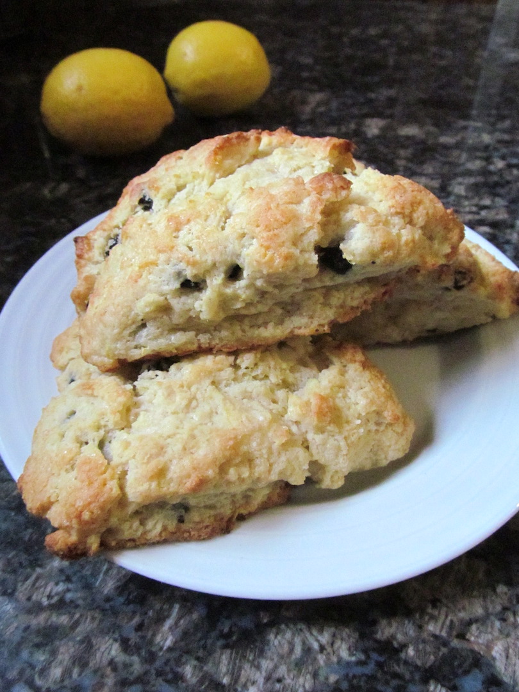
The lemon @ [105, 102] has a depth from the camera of 0.402 metres.
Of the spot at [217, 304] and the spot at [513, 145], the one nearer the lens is the spot at [217, 304].
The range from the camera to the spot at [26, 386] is 0.316 metres.
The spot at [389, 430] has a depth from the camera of 0.293 metres.
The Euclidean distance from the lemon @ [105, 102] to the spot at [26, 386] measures 0.160 metres.
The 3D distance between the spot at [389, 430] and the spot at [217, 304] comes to 0.076 metres.
